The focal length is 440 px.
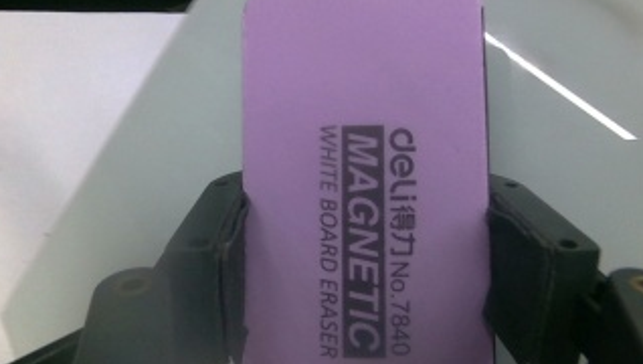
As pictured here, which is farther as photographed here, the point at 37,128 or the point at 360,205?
the point at 37,128

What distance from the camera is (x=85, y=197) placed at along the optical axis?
191 millimetres

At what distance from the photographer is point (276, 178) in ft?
0.298

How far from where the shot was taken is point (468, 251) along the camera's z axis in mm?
86

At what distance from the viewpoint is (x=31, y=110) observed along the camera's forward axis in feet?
1.064

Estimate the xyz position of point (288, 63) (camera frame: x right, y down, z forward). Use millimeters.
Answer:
(-7, -25, 91)

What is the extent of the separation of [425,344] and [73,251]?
6.67 inches

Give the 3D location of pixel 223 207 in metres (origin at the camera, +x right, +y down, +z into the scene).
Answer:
(-0.019, 0.005, 0.086)

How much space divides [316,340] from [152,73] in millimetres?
130

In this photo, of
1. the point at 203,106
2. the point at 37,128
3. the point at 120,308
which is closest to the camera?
the point at 120,308

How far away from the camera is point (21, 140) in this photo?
0.994 ft

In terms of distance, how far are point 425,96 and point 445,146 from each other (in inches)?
0.43

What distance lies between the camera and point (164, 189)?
0.547 feet

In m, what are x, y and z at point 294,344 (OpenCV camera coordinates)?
(-0.006, 0.033, 0.089)

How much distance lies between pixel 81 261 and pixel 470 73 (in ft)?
0.585

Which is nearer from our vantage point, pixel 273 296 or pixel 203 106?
pixel 273 296

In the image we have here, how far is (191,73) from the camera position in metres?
0.162

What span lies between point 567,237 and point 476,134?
0.026 m

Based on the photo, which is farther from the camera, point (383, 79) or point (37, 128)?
point (37, 128)

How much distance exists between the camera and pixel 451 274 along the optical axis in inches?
3.40

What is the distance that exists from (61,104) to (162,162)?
0.229 metres

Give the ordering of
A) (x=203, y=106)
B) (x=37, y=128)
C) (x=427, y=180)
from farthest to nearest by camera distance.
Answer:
(x=37, y=128)
(x=203, y=106)
(x=427, y=180)

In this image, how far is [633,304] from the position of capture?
6.2 cm
